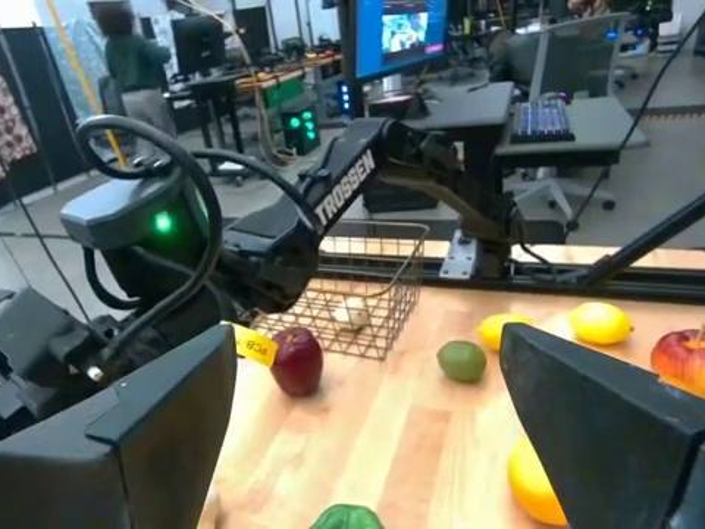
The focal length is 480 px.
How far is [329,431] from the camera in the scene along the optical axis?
55.4 cm

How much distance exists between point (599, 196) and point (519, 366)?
350.6 centimetres

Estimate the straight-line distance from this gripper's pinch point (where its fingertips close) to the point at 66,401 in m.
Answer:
0.215

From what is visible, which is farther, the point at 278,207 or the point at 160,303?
the point at 278,207

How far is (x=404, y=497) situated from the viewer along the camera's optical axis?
46.5cm

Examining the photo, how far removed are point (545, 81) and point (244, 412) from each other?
2.851 m

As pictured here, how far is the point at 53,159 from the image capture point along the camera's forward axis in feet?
16.283

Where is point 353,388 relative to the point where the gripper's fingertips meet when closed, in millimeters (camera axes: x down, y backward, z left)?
(140, -505, 3)

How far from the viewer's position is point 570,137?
4.152 ft

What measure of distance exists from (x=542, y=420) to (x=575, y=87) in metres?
3.227

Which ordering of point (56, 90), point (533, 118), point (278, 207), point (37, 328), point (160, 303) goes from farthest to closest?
1. point (56, 90)
2. point (533, 118)
3. point (278, 207)
4. point (160, 303)
5. point (37, 328)

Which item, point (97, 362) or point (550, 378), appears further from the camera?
point (97, 362)

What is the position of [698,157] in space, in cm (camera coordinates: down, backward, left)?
(-77.5, -360.7, -251.2)

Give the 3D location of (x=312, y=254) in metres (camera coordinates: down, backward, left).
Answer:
(-0.008, -0.382, 0.033)

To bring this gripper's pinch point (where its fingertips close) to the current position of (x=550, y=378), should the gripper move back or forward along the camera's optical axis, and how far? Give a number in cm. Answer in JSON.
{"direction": "back", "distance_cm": 2.2}

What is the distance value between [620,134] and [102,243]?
132.2cm

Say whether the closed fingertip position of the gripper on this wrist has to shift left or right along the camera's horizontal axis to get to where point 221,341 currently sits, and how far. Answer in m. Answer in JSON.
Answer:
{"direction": "left", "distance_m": 0.030}

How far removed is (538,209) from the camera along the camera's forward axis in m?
3.028

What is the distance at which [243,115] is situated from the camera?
4987 millimetres

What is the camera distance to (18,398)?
0.803 feet

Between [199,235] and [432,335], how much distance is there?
1.549ft

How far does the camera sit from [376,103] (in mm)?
1505

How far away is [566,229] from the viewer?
266.6 cm

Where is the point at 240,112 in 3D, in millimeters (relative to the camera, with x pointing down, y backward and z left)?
(-1597, -4945, 1187)

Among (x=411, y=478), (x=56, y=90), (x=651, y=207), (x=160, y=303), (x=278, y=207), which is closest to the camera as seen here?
(x=160, y=303)

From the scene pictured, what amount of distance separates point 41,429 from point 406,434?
51.8 centimetres
